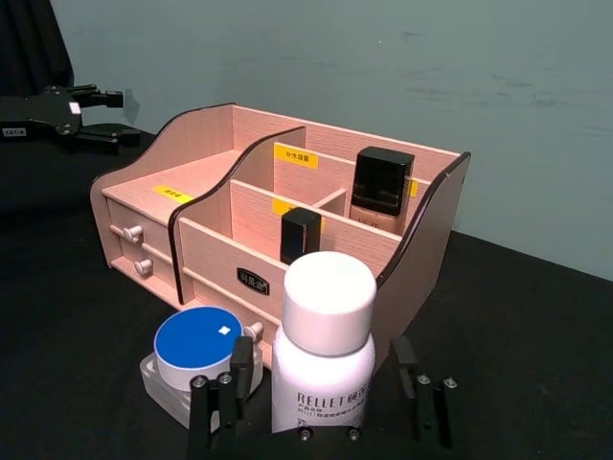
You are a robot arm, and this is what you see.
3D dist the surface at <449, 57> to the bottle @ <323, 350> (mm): 410
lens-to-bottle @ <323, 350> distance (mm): 128
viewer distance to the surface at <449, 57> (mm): 423
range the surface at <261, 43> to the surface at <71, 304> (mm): 441
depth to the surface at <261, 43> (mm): 564
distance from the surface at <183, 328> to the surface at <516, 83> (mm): 404
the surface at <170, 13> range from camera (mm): 651
